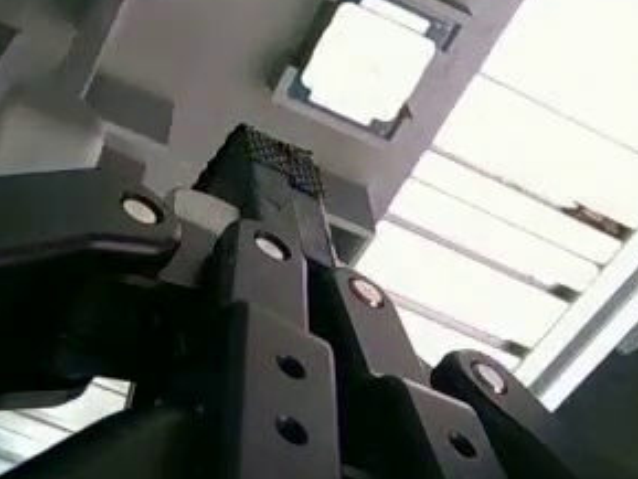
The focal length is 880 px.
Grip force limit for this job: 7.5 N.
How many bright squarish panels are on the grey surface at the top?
One.
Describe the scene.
Dark, jointed gripper fingers with round silvery pins fill the lower part of the view, near a dark block with a textured end. Behind them is a grey surface with a bright, roughly square panel near the top. On the right are very bright white panels separated by thin lines.
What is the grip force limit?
The grip force limit is 7.5 N.
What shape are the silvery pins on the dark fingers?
Round.
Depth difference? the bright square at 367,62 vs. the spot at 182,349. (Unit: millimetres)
233
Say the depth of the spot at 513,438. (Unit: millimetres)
117
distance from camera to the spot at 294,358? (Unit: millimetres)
98
